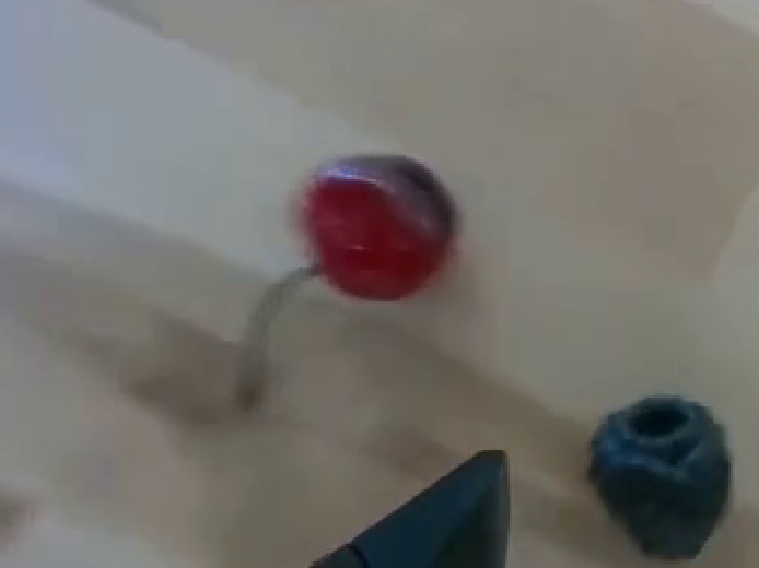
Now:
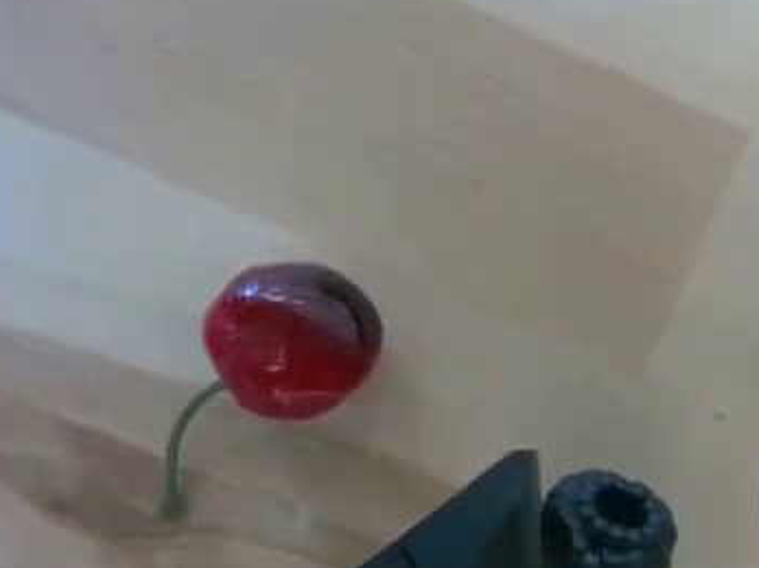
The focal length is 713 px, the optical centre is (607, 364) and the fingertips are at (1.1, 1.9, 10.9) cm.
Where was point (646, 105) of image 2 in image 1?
[715, 30]
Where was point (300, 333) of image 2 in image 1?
[387, 212]
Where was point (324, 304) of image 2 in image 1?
[411, 189]
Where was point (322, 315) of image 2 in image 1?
[408, 198]
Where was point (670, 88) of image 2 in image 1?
[738, 14]
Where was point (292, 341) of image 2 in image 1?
[376, 226]
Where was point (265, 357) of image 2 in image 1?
[351, 237]
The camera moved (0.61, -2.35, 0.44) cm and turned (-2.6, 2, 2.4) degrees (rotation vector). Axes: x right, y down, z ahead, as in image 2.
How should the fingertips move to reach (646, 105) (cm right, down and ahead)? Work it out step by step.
Same point in image 1: (715, 30)
Lens distortion: small
Without the rotation = (715, 30) rotated by (2.6, -2, -2.4) degrees = (677, -13)
Disparity in y = -13 − 105 = -118 px
Pixels from centre = -13 − 364 = -377 px
Depth = (focal length × move down − pixels from centre × move ahead) / disparity = (713 × (-2.35) − (-377) × 0.44) / (-118) = (-1675.55 − (-165.88)) / (-118) = -1509.67 / (-118) = 12.8 cm
Right of the camera = (x − centre x) × depth / focal length = (646 − 607) × 12.8 / 713 = 0.7 cm
Down from the camera = (y − centre y) × depth / focal length = (105 − 364) × 12.8 / 713 = -4.6 cm
From the fingertips = (right, down, depth) − fingertips = (0.7, -4.6, 12.8) − (1.1, 1.9, 10.9) = (-0.4, -6.5, 1.9) cm
Between the fingers? no
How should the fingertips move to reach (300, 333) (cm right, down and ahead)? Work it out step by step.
Same point in image 1: (387, 212)
Lens distortion: small
Without the rotation = (387, 212) rotated by (2.6, -2, -2.4) degrees = (350, 186)
Disparity in y = 186 − 333 = -147 px
Pixels from centre = 186 − 364 = -178 px
Depth = (focal length × move down − pixels from centre × move ahead) / disparity = (713 × (-2.35) − (-178) × 0.44) / (-147) = (-1675.55 − (-78.32)) / (-147) = -1597.23 / (-147) = 10.9 cm
Right of the camera = (x − centre x) × depth / focal length = (300 − 607) × 10.9 / 713 = -4.7 cm
Down from the camera = (y − centre y) × depth / focal length = (333 − 364) × 10.9 / 713 = -0.5 cm
From the fingertips = (right, down, depth) − fingertips = (-4.7, -0.5, 10.9) − (1.1, 1.9, 10.9) = (-5.8, -2.4, 0.0) cm
Between the fingers? no
